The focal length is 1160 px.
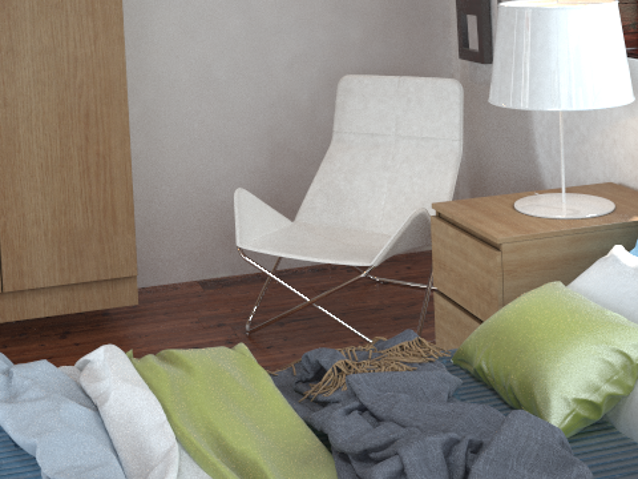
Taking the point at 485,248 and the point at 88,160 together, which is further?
the point at 88,160

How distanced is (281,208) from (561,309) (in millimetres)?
2150

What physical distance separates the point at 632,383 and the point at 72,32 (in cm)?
207

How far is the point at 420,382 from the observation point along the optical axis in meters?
2.44

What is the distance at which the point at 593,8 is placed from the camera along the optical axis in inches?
123

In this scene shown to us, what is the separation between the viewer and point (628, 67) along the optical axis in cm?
323

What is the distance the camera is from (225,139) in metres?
4.52

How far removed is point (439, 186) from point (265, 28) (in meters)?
1.00

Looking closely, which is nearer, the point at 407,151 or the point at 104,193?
the point at 104,193

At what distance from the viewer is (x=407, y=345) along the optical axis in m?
2.82

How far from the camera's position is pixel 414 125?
411cm

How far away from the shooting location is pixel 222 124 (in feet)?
14.8

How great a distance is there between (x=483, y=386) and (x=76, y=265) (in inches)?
63.5

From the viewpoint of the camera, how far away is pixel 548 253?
125 inches

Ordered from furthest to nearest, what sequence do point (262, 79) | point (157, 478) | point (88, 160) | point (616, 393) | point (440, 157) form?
point (262, 79), point (440, 157), point (88, 160), point (616, 393), point (157, 478)

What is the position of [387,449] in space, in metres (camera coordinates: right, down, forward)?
(0.12, 0.36, 2.17)

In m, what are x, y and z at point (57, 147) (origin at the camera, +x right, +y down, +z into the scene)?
(-0.84, -0.29, 3.73)

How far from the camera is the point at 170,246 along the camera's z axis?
4.55 metres

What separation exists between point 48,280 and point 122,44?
80 centimetres

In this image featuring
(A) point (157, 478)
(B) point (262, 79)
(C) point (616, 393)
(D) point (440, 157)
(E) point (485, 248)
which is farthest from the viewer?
(B) point (262, 79)

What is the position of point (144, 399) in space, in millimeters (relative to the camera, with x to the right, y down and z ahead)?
(-362, 322, 2494)

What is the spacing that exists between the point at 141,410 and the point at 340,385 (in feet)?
1.38

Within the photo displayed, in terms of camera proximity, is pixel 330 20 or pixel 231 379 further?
pixel 330 20
